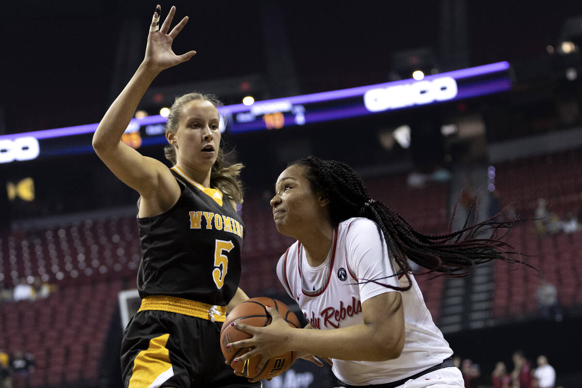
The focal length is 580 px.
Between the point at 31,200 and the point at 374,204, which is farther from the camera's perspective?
the point at 31,200

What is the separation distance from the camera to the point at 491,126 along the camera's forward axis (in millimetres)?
17016

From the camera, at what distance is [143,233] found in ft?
9.04

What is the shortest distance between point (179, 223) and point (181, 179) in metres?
0.26

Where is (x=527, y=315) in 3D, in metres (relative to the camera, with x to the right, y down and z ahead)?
(3.90, 1.99, 9.64)

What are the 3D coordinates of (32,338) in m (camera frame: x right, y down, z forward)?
(-5.35, 2.99, 12.12)

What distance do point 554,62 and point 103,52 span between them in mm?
13060

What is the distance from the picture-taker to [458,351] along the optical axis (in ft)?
30.0

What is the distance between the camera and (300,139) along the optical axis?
690 inches

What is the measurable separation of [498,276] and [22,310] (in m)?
10.4

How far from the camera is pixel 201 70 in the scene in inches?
720

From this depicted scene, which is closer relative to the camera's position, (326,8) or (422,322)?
(422,322)

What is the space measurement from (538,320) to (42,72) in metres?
15.3

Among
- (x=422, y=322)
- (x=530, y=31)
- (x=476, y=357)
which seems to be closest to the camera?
(x=422, y=322)

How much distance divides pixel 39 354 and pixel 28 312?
5.84 ft

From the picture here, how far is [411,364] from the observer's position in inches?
95.2

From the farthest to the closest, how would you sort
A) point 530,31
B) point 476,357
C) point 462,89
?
point 530,31
point 462,89
point 476,357

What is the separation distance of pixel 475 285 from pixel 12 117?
13257mm

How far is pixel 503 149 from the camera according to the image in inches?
666

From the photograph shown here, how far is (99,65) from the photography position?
1798 centimetres

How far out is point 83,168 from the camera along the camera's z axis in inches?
665

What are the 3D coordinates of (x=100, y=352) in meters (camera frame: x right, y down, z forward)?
(-3.65, 3.04, 11.22)

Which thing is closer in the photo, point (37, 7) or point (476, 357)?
point (476, 357)
